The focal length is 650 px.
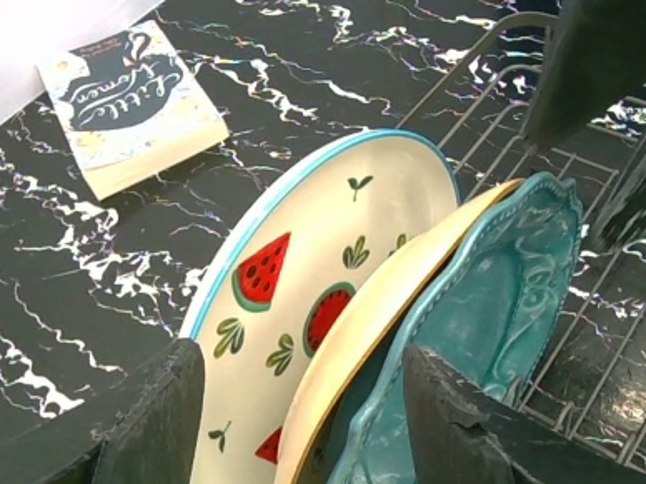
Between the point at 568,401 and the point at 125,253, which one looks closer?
the point at 568,401

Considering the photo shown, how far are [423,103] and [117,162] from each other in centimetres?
26.3

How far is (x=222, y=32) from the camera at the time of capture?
2.257ft

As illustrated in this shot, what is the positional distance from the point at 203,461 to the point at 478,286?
137 millimetres

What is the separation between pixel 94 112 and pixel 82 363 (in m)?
0.25

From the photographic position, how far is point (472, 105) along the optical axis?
557 mm

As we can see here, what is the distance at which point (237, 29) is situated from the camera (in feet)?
2.26

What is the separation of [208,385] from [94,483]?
194mm

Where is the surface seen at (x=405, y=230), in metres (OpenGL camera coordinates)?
(0.043, 0.006, -0.342)

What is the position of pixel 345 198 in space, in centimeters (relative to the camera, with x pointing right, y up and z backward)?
(1.0, 1.9, -29.0)

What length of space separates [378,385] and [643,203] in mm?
107

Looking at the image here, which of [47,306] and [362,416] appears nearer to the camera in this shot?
[362,416]

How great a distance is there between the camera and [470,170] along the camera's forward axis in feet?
1.68

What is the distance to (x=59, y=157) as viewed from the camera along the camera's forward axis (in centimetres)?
60.5

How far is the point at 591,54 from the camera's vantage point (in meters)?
0.26

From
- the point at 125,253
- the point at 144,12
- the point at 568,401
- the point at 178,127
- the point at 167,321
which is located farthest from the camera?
the point at 144,12

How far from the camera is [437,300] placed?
20.5 centimetres

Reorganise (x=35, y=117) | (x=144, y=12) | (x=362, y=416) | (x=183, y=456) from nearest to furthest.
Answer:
(x=183, y=456)
(x=362, y=416)
(x=35, y=117)
(x=144, y=12)

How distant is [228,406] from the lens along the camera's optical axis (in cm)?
27.8

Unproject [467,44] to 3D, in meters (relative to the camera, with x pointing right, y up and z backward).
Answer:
(0.133, 0.182, -0.610)

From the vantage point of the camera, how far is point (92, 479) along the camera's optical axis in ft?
0.24

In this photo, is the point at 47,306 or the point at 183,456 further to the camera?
the point at 47,306

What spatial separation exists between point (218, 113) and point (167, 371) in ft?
1.55
